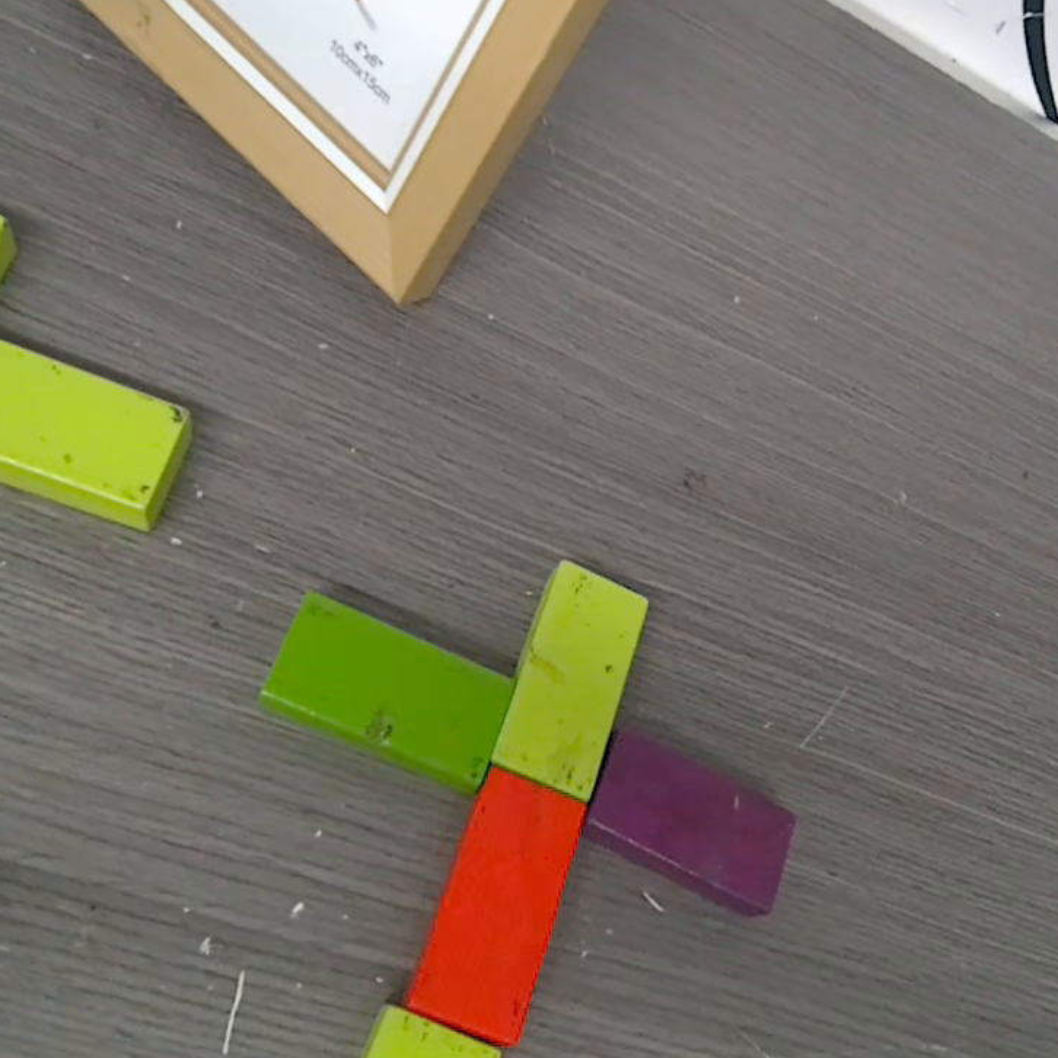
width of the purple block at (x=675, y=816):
1.2 inches
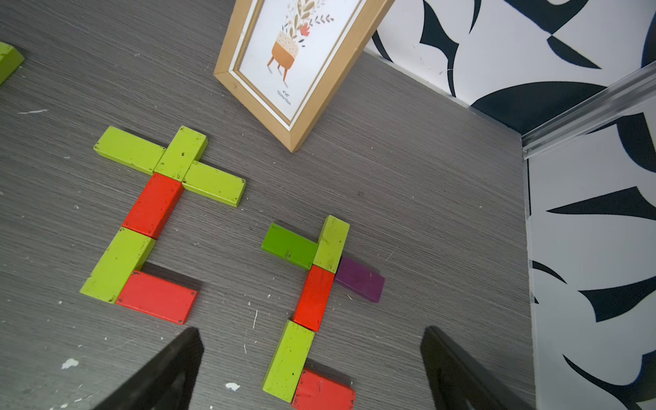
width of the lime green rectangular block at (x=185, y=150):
1.2 inches
